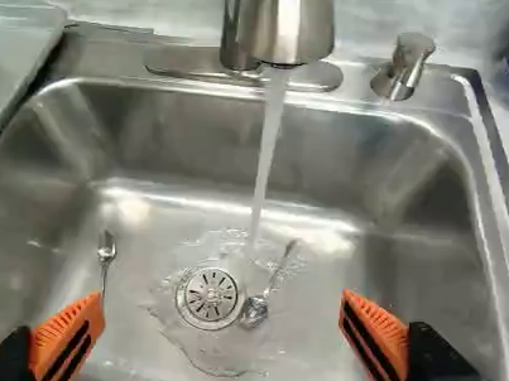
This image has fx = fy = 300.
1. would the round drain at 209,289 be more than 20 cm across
No
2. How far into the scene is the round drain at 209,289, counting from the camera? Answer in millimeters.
495 mm
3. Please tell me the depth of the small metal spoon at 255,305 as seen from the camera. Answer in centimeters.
48.0 cm
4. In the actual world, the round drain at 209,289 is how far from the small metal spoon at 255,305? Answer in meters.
0.080 m
